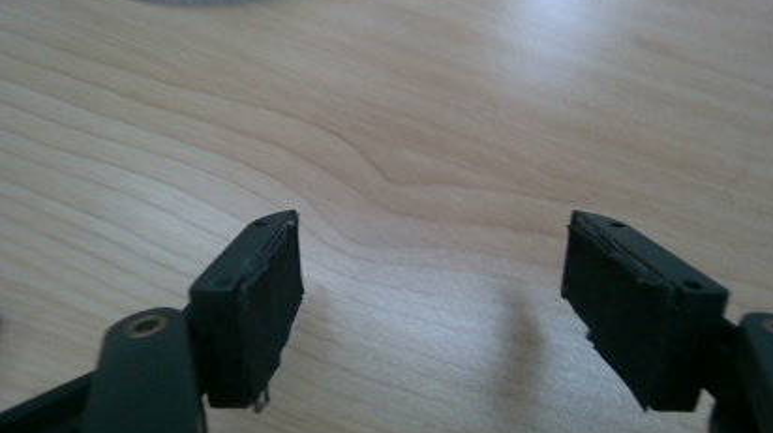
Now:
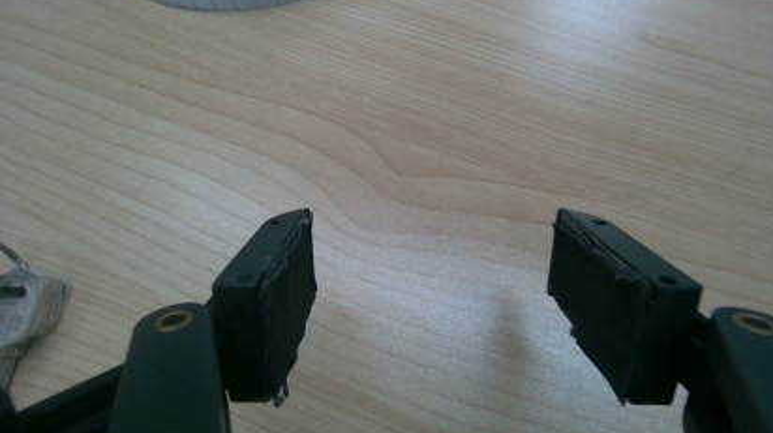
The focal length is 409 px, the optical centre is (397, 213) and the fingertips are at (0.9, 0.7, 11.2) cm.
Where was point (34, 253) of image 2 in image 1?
out of view
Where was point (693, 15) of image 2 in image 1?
[681, 21]
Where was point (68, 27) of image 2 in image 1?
[13, 19]
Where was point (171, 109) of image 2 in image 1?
[132, 111]
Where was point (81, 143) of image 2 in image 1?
[24, 149]
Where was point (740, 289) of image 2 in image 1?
[754, 300]
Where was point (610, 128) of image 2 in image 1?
[610, 133]
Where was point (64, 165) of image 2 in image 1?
[3, 175]
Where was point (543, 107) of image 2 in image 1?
[540, 111]
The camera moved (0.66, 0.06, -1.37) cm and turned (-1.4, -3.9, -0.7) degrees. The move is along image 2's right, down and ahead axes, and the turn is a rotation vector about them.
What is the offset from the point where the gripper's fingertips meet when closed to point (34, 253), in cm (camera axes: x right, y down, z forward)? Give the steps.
In image 1: out of view, so can't triangulate
Depth by eye ≈ 14.0 cm
Right of the camera = (x − centre x) × depth ÷ focal length = (34 − 397) × 14.0 ÷ 409 = -12.4 cm
Down from the camera = (y − centre y) × depth ÷ focal length = (253 − 213) × 14.0 ÷ 409 = 1.4 cm
Offset = (right, down, depth) − fingertips = (-12.4, 1.4, 14.0) − (0.9, 0.7, 11.2) = (-13.3, 0.7, 2.8) cm
Between the fingers? no
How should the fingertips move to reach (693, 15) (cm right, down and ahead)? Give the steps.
In image 1: (681, 21)
Lens distortion: small
Without the rotation = (681, 21) rotated by (1.4, 3.9, 0.7) degrees = (731, 2)
Parallax in x = 731 − 693 = 38 px
Pixels from centre = 731 − 397 = 334 px
Depth = (focal length × move right − pixels from centre × move ahead) ÷ parallax = (409 × 0.66 − 334 × (-1.37)) ÷ 38 = (269.94 − (-457.58)) ÷ 38 = 727.52 ÷ 38 = 19.1 cm
Right of the camera ≈ 14.0 cm
Down from the camera ≈ -9.4 cm
Offset = (right, down, depth) − fingertips = (14.0, -9.4, 19.1) − (0.9, 0.7, 11.2) = (13.1, -10.1, 7.9) cm
Between the fingers? no
